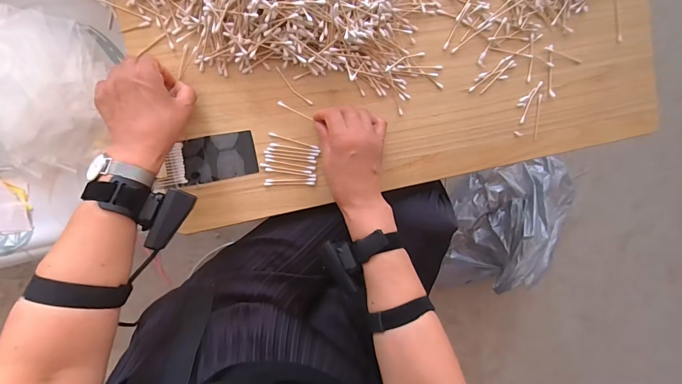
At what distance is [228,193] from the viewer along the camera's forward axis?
1.593ft

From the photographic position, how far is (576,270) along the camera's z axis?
4.545ft

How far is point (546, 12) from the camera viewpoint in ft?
1.694

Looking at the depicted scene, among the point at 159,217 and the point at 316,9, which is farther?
the point at 316,9

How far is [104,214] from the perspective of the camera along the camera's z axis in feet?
1.116

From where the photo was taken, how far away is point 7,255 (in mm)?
525

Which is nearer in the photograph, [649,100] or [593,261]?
[649,100]

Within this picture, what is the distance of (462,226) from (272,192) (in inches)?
28.36

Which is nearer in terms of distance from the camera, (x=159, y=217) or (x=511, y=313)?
(x=159, y=217)

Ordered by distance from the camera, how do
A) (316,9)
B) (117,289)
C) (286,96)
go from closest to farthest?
(117,289) < (316,9) < (286,96)

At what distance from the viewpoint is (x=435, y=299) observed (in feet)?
3.992

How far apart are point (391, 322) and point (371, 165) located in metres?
0.183

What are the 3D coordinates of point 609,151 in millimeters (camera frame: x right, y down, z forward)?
(920, -140, 1170)

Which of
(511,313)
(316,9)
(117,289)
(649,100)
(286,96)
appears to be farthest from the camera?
(511,313)

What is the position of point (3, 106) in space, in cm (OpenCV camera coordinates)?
(-45.2, -11.4, 46.4)

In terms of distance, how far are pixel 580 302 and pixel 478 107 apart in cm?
129.7

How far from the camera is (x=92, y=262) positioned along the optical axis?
32.9 cm

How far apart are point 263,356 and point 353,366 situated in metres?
0.133

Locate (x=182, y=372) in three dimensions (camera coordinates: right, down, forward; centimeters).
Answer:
(-17.4, 19.8, 38.6)

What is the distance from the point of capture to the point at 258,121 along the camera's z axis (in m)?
0.482

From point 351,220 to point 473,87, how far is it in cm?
29.1

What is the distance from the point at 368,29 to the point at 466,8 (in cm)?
16.1

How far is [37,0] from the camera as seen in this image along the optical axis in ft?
1.572
